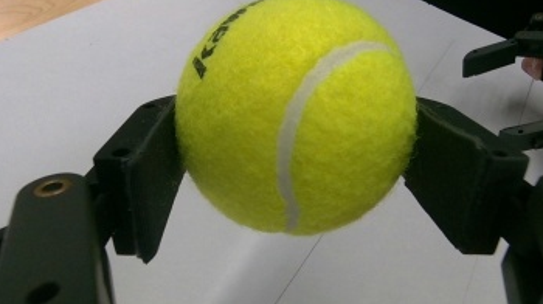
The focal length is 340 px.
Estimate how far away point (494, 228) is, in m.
0.08
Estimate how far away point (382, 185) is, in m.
0.09
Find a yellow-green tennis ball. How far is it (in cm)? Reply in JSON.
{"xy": [295, 100], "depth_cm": 7.7}
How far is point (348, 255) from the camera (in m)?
0.21
